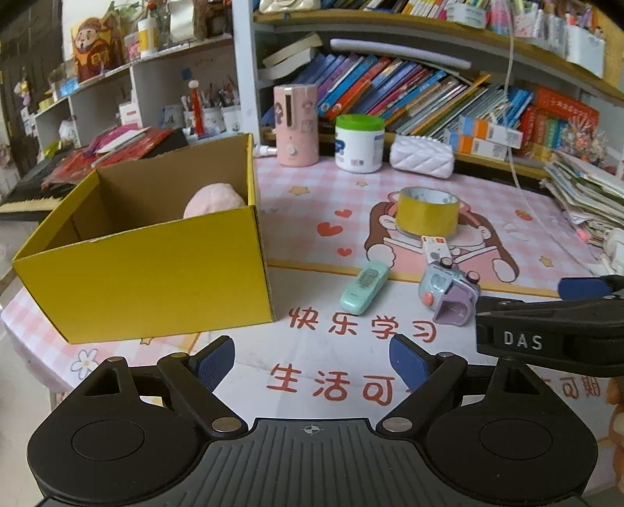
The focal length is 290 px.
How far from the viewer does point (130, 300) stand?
8.31 inches

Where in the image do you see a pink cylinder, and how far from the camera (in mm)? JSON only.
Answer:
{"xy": [295, 125], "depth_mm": 500}

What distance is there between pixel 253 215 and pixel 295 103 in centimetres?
38.9

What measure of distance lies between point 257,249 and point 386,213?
261 millimetres

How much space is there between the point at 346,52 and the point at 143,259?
634mm

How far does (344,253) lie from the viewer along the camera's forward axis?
1.120 ft

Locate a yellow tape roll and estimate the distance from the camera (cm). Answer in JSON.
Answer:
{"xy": [427, 213], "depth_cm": 33.0}

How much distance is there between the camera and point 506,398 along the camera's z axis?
0.201 ft

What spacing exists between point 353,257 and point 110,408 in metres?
0.301

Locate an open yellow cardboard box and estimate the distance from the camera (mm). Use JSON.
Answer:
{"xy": [156, 273], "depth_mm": 200}

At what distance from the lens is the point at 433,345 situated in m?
0.239

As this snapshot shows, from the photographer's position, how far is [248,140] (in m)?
0.320

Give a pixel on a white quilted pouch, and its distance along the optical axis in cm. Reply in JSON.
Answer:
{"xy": [423, 156], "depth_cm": 49.1}

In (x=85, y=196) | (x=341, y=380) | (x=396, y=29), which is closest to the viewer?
(x=341, y=380)

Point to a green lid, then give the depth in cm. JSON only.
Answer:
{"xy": [359, 123], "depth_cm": 46.8}

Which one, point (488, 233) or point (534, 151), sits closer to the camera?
point (488, 233)

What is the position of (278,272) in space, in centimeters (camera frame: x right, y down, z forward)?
(-3.9, 0.4, 31.8)

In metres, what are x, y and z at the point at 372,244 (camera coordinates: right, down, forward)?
(0.072, -0.031, 0.355)

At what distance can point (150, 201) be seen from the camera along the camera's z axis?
36.7 cm

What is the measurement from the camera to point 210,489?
0.128ft

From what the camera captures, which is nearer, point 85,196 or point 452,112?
point 85,196

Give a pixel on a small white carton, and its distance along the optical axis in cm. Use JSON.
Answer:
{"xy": [436, 250], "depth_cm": 32.0}

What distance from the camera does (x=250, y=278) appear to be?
224 millimetres
